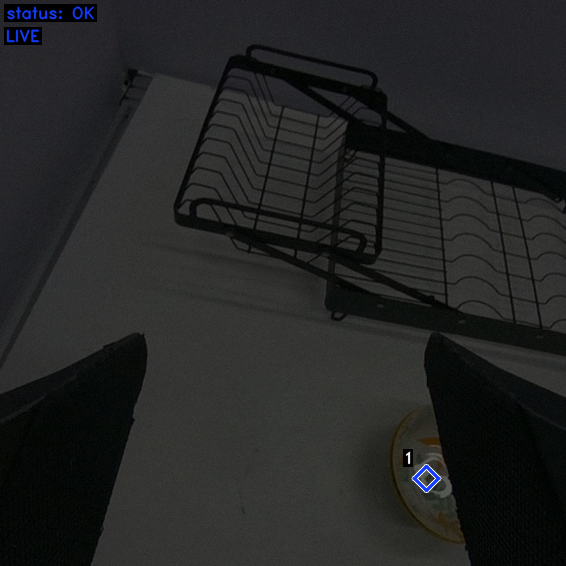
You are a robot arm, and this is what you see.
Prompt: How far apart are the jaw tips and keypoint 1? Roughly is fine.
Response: Looks like 38 cm.

